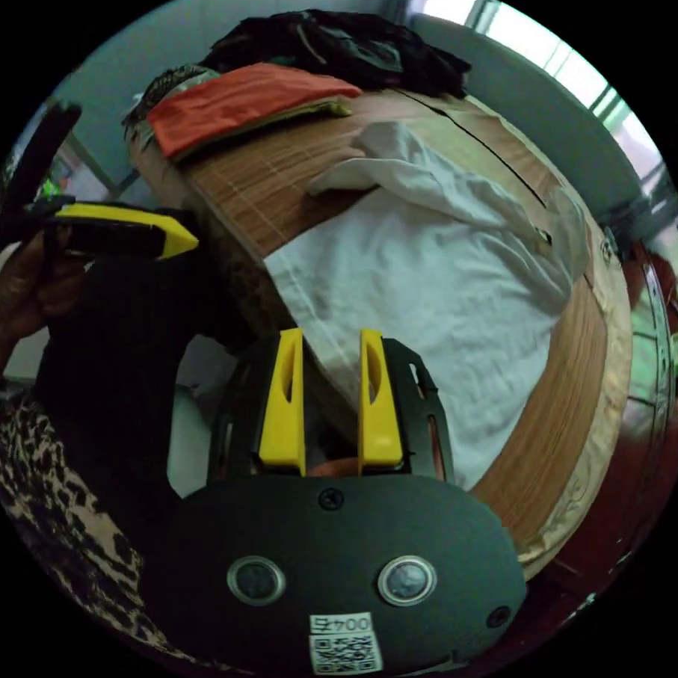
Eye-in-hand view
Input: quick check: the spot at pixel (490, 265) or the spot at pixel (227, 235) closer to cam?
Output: spot at pixel (227, 235)
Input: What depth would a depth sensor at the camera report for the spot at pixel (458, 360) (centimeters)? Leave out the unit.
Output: 30.8
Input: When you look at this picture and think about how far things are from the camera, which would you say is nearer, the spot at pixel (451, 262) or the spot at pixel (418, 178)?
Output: spot at pixel (418, 178)
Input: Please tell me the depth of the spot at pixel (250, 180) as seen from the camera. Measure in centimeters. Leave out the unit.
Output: 32.0
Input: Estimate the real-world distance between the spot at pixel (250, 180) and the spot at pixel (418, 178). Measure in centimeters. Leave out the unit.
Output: 31.2
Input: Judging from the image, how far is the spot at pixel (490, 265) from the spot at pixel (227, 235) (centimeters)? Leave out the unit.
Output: 51.3
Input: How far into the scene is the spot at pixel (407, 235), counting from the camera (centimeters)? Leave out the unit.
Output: 31.8
